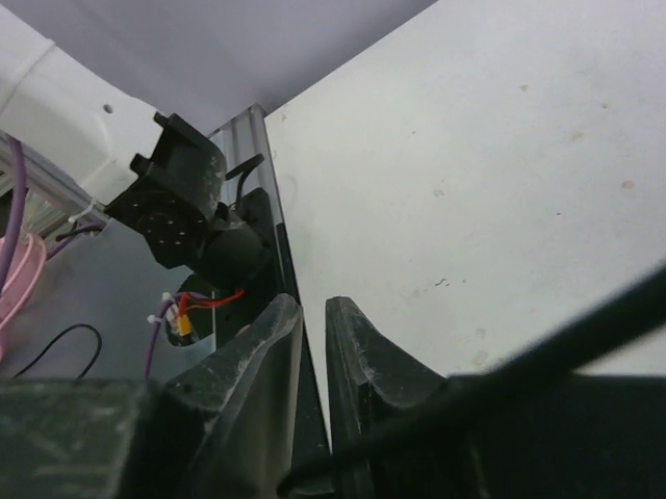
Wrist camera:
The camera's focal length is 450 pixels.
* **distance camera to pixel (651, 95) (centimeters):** 31.4
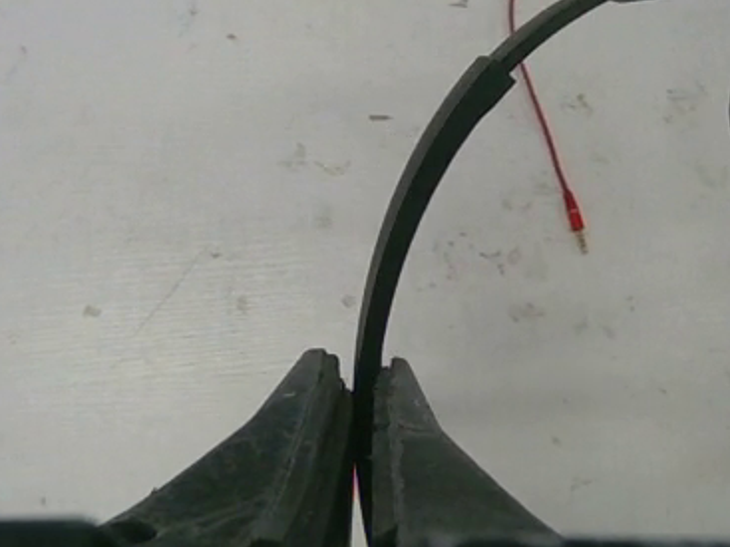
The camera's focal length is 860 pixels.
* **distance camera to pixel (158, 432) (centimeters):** 45.3
